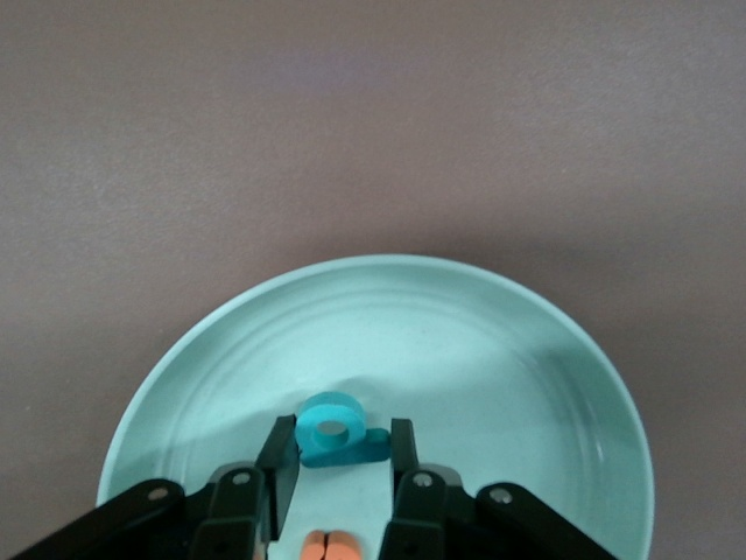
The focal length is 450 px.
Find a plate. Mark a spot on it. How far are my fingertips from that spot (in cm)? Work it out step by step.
Where the fingertips would meet: pixel (346, 446), depth ~ 16.4 cm
Plate: pixel (438, 343), depth ~ 17.5 cm
Ahead = object depth - fingertip depth = 17.5 - 16.4 = 1.1 cm
Right of the fingertips ~ 3.5 cm
Down from the fingertips ~ -3.6 cm
Total distance = sqrt(ahead**2 + right**2 + down**2) = sqrt(1.1**2 + 3.5**2 + (-3.6)**2) = 5.1 cm
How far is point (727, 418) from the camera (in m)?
0.195
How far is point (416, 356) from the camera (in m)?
0.176
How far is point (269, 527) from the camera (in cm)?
12.2
